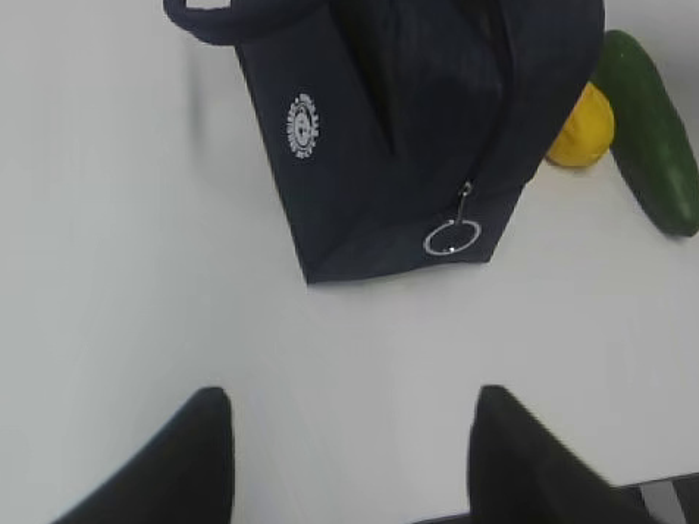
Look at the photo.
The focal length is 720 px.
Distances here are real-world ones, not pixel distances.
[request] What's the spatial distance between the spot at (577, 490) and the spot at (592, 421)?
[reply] 386 millimeters
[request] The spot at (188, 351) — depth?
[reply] 389 millimeters
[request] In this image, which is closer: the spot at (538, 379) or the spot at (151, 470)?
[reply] The spot at (151, 470)
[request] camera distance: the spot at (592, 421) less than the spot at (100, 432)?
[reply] No
